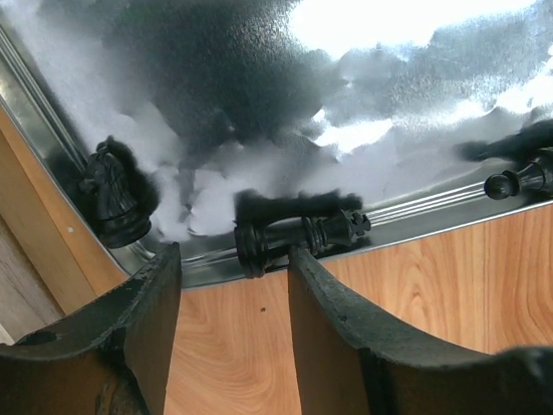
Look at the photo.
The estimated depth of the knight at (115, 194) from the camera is 14 cm.
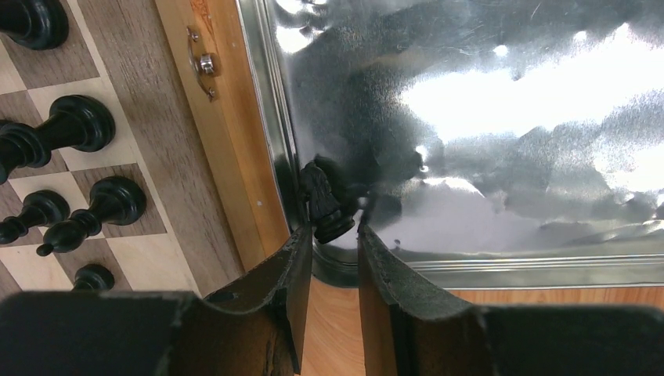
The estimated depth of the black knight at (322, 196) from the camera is 14 cm.
